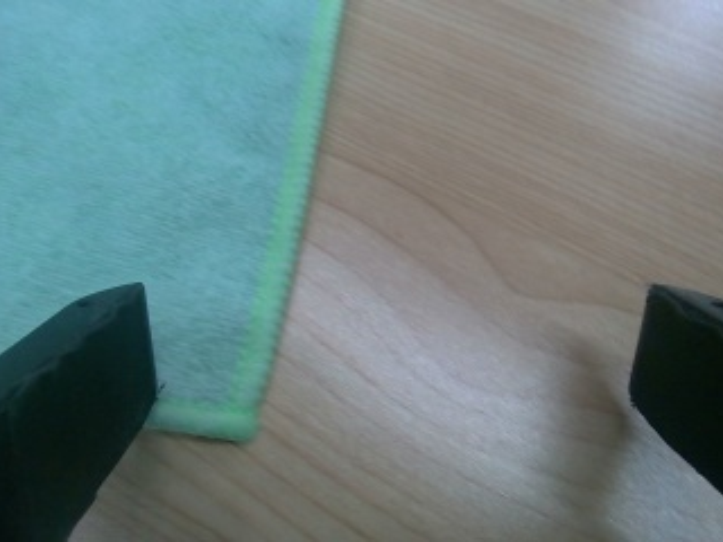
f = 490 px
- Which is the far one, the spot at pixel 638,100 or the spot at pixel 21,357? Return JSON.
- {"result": "spot at pixel 638,100"}
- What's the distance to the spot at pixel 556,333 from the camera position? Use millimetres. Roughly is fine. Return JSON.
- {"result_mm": 110}
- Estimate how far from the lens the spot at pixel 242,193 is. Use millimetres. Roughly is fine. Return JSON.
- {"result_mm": 123}
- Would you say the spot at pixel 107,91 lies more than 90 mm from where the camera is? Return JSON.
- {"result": true}
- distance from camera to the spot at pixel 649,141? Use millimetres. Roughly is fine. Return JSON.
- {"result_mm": 131}
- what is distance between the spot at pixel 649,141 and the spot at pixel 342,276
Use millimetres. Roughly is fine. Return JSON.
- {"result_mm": 89}
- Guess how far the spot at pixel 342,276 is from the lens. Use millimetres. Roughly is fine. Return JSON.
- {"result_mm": 115}
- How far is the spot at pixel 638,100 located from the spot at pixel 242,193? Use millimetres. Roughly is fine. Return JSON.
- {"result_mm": 110}
